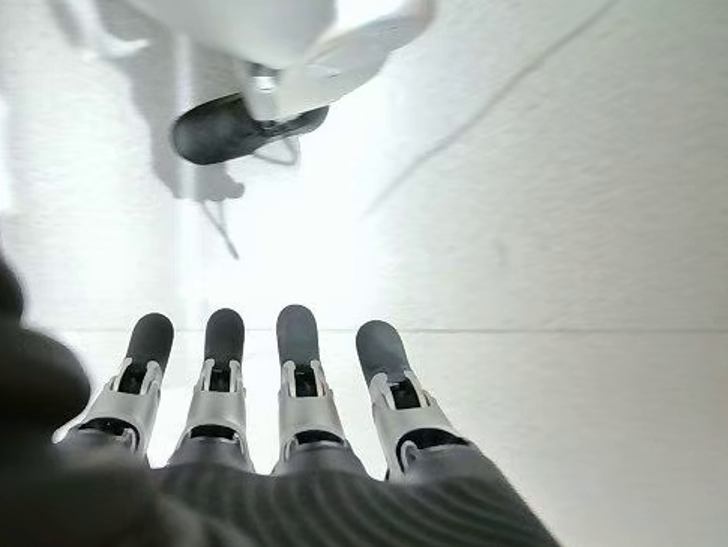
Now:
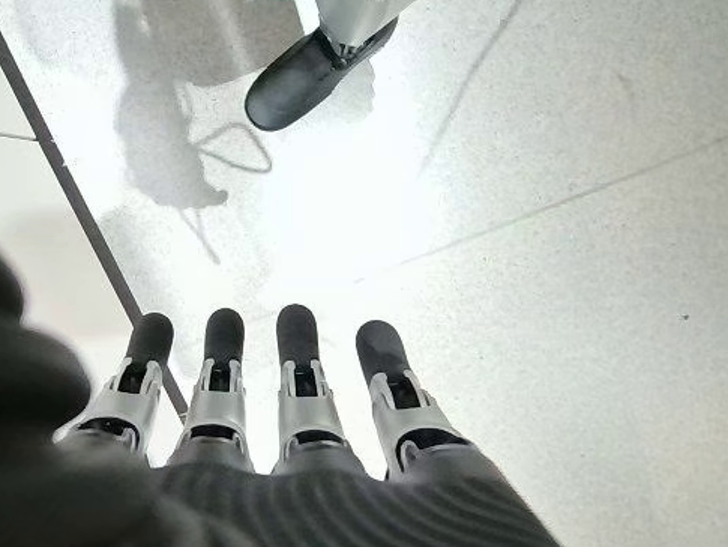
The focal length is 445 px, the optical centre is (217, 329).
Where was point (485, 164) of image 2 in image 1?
[364, 272]
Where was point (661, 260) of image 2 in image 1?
[480, 412]
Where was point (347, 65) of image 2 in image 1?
[271, 134]
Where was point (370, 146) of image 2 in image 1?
[272, 215]
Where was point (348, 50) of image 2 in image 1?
[269, 122]
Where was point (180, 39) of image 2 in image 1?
[134, 42]
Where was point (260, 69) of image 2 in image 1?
[193, 105]
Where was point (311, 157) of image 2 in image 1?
[218, 203]
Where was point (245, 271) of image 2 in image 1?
[123, 283]
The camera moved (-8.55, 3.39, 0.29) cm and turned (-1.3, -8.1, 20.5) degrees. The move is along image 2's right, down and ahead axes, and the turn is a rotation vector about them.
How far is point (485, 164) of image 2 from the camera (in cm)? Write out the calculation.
In image 1: (364, 272)
Lens distortion: small
Corrected for the turn = (364, 272) rotated by (1.3, 8.1, -20.5) degrees = (403, 196)
Parallax in x = 403 - 485 = -82 px
Pixels from centre = 403 - 217 = 186 px
Depth = (focal length * move right - pixels from centre * move ahead) / parallax = (445 * (-8.55) - 186 * 0.29) / (-82) = (-3804.75 - 53.94) / (-82) = -3858.69 / (-82) = 47.1 cm
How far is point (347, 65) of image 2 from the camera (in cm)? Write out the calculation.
In image 1: (271, 134)
Lens distortion: small
Corrected for the turn = (271, 134) rotated by (1.3, 8.1, -20.5) degrees = (259, 101)
Parallax in x = 259 - 347 = -88 px
Pixels from centre = 259 - 217 = 42 px
Depth = (focal length * move right - pixels from centre * move ahead) / parallax = (445 * (-8.55) - 42 * 0.29) / (-88) = (-3804.75 - 12.18) / (-88) = -3816.93 / (-88) = 43.4 cm
